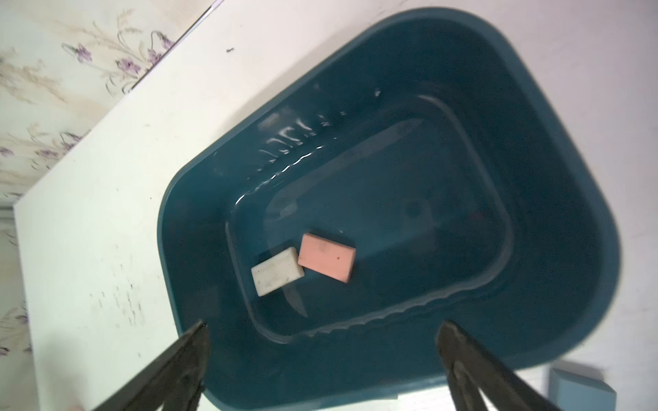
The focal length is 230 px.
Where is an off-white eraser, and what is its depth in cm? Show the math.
Location: (279, 270)
Endpoints: (270, 258), (283, 285)
Size in pixels = sqrt((283 - 270)^2 + (285 - 258)^2) = 30 px
Actual size: about 2.5 cm
Depth = focal length * actual size / size in pixels = 230 * 2.5 / 30 = 19.2 cm
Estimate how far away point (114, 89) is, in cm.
33.0
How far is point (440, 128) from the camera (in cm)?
16.3
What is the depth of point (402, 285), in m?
0.17
